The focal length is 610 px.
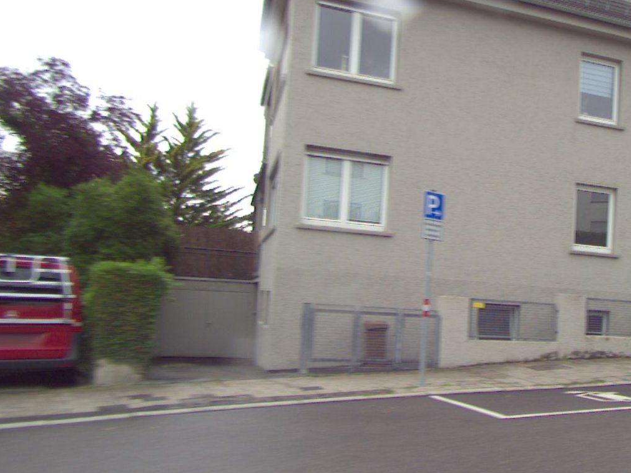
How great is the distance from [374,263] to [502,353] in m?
3.18

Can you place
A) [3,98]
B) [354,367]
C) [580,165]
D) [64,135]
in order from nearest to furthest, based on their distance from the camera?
[354,367], [580,165], [3,98], [64,135]

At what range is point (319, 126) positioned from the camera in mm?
12824

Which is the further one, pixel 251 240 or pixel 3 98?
pixel 251 240

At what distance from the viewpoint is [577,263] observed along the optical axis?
13.5 meters

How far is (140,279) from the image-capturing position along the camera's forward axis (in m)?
10.1

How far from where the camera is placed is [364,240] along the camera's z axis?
41.9ft

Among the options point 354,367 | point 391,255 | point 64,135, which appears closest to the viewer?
point 354,367

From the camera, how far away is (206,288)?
2010 centimetres

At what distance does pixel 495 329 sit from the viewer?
39.5 ft

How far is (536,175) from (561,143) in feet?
3.33

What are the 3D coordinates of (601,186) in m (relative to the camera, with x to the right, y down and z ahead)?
(6.84, -1.19, 13.89)

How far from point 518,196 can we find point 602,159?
2436mm

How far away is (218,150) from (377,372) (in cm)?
2155

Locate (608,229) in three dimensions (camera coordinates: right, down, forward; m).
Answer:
(6.99, -0.18, 13.78)

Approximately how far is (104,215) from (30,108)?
3.82 metres

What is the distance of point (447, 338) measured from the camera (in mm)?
11710

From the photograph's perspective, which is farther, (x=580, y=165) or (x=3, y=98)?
(x=3, y=98)

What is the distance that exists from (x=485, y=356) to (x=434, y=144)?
14.8 ft

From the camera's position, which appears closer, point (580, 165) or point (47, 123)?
point (580, 165)

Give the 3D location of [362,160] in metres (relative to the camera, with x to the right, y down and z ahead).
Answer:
(1.03, -1.55, 13.16)

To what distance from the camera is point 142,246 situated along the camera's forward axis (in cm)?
1637

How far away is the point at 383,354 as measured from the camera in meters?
11.4
